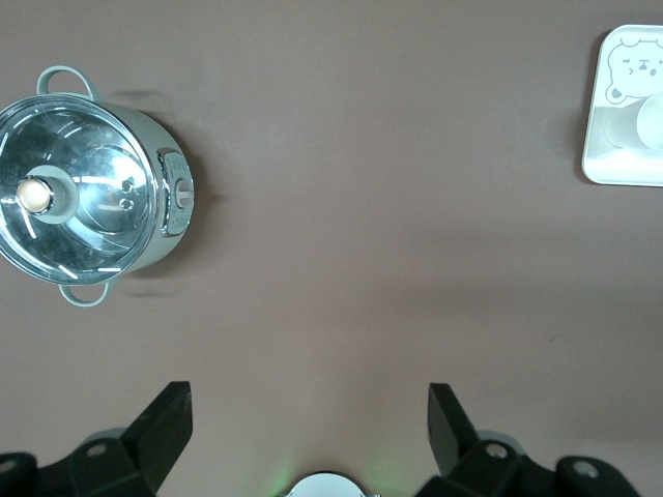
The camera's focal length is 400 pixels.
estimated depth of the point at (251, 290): 664 millimeters
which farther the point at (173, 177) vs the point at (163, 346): the point at (163, 346)
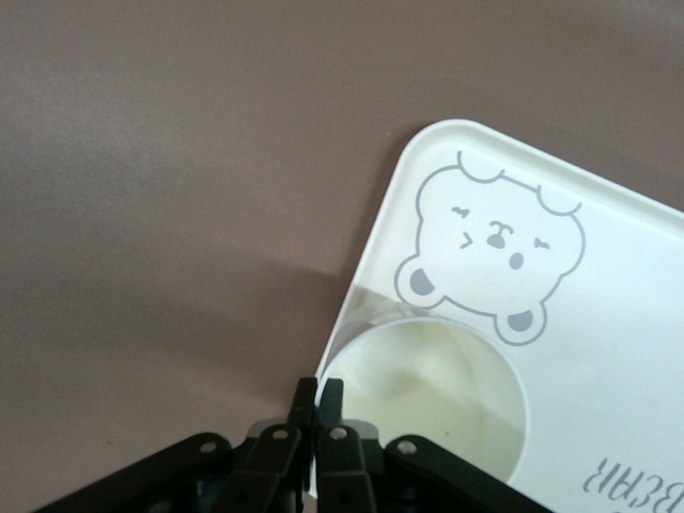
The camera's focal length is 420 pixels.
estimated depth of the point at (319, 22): 218 millimeters
